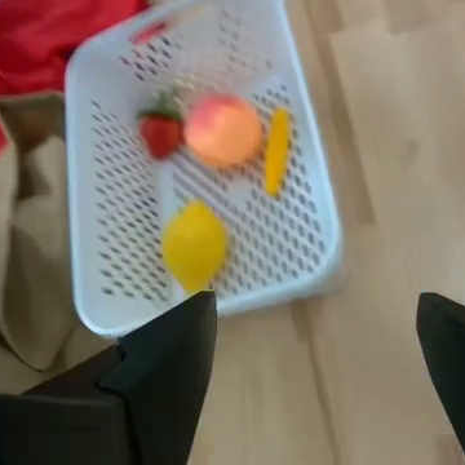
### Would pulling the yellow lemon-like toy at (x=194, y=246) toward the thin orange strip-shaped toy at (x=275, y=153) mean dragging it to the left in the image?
no

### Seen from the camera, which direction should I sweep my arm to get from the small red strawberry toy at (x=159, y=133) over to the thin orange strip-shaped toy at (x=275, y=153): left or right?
right

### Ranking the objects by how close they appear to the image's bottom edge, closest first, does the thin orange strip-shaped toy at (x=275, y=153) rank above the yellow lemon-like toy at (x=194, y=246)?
no

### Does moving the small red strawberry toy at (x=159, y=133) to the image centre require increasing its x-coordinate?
yes

